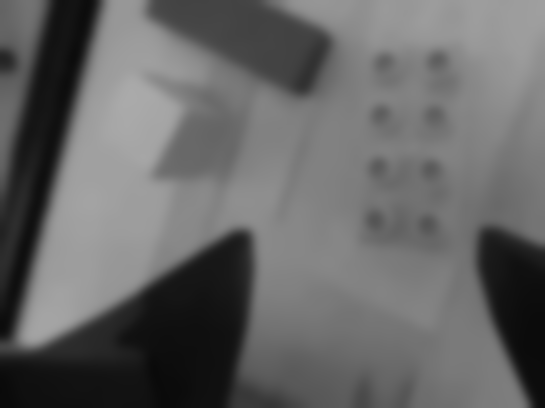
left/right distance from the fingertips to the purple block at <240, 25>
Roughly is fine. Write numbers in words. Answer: Left by four centimetres
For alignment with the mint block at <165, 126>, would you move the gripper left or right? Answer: Left
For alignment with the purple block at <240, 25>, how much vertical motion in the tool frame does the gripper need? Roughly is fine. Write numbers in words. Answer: Up by five centimetres
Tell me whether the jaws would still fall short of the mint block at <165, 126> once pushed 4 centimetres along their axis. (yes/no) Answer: Yes
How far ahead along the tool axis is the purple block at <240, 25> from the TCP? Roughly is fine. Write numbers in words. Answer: Eight centimetres
